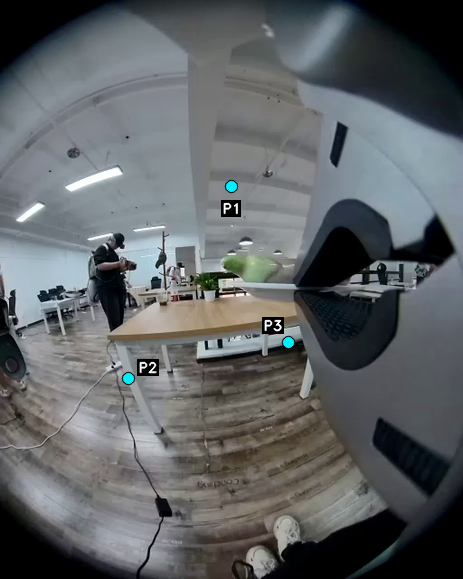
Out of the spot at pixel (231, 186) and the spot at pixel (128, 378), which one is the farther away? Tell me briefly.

My answer is the spot at pixel (231, 186).

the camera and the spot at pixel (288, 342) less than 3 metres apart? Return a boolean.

true

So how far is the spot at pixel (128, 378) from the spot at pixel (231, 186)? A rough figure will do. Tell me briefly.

The distance is about 4.6 metres.

